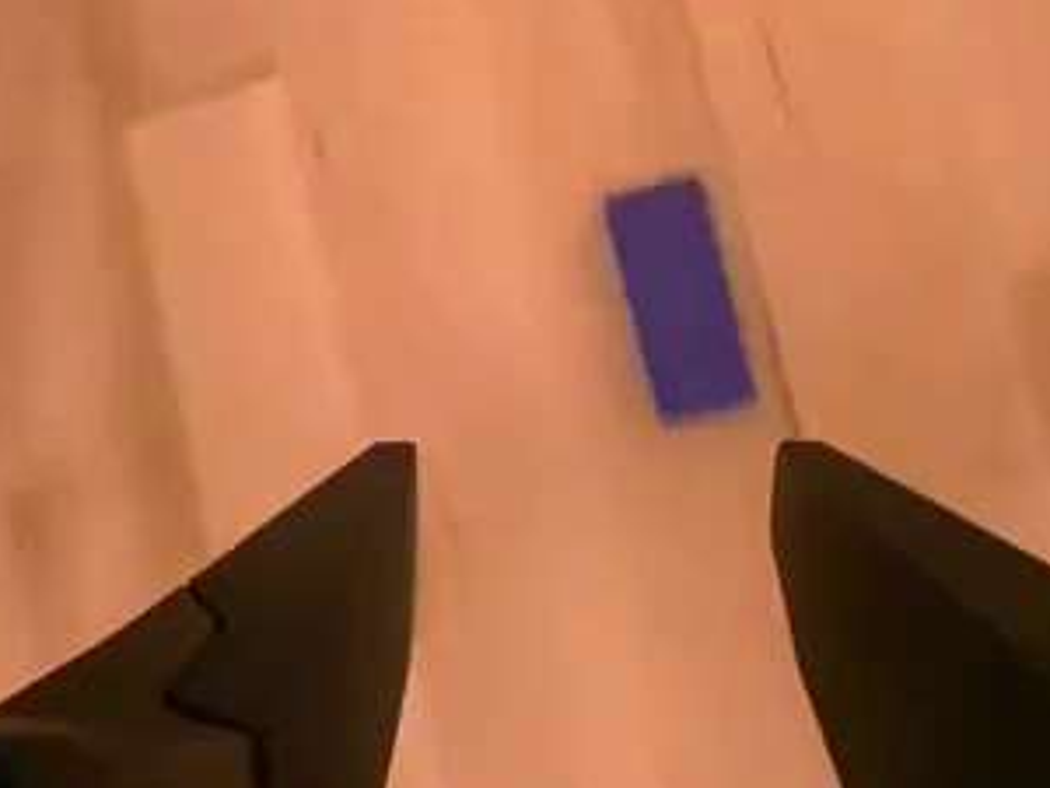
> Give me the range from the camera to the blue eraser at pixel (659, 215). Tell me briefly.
237 mm, roughly.
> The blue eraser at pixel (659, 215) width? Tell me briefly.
About 19 mm.
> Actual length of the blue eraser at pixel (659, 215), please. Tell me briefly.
About 48 mm, I think.
